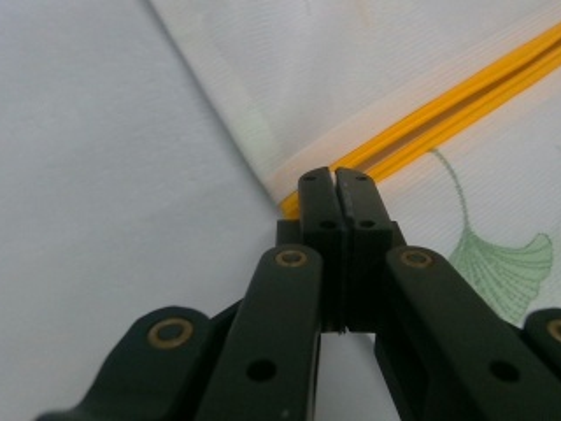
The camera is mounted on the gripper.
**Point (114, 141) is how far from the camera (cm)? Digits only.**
11.7

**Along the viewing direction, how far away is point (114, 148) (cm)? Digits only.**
11.6

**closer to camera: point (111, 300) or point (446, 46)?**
point (111, 300)

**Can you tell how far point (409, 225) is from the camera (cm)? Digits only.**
11.9

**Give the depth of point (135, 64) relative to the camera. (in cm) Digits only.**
12.1

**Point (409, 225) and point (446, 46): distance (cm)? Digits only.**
6.8

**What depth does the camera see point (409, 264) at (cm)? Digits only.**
7.0

